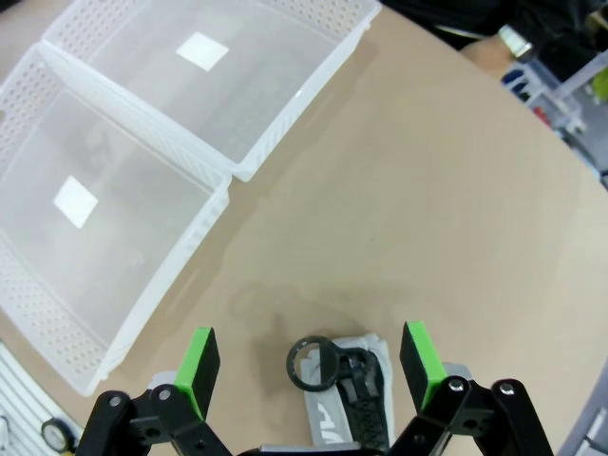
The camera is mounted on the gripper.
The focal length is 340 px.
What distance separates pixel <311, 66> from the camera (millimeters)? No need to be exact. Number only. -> 332
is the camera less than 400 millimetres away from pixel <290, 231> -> Yes
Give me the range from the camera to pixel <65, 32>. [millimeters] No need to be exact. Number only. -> 265
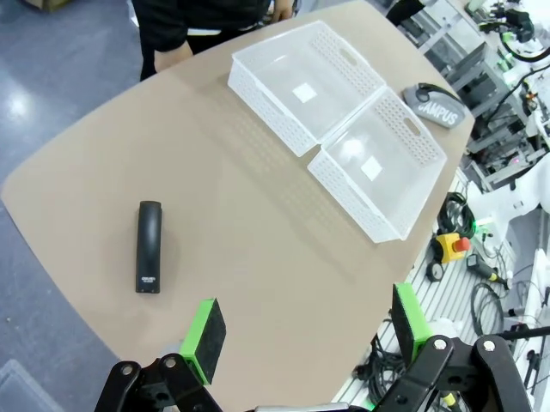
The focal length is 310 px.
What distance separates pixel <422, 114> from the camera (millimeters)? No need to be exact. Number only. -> 761
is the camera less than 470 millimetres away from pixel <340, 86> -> No
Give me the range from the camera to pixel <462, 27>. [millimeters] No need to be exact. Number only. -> 2325
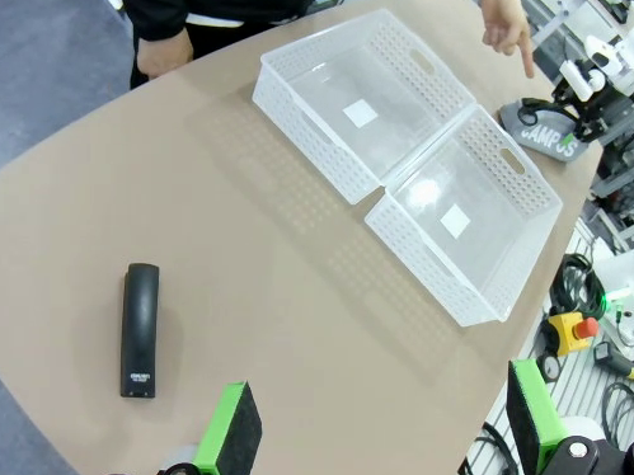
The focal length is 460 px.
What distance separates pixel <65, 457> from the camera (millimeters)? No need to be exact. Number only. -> 332
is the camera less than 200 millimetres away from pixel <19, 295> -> No
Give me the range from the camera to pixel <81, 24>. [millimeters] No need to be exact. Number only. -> 1618
